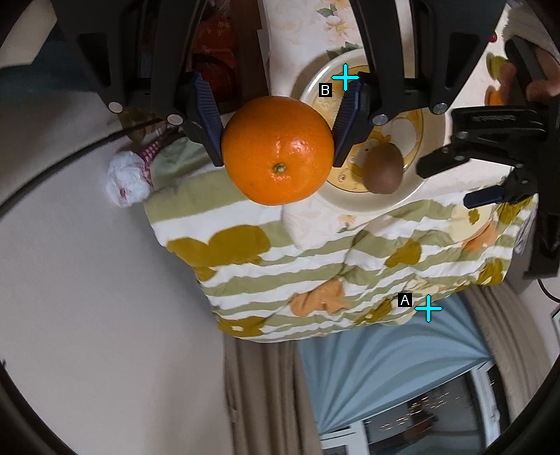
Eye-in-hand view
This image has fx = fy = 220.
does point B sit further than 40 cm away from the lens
no
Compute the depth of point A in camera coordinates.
Somewhere near 118.4 cm.
